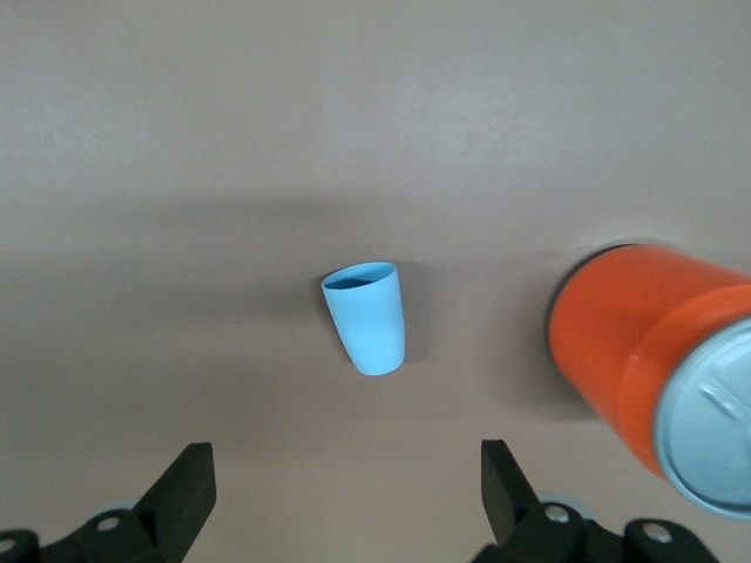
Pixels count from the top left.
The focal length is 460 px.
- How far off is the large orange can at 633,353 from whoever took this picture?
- 34.6cm.
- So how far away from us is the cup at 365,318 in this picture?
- 44.8cm.
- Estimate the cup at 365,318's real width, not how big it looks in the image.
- 7.2cm.
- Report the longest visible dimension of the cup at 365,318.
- 12.2cm.
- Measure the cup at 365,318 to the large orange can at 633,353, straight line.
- 23.3cm.
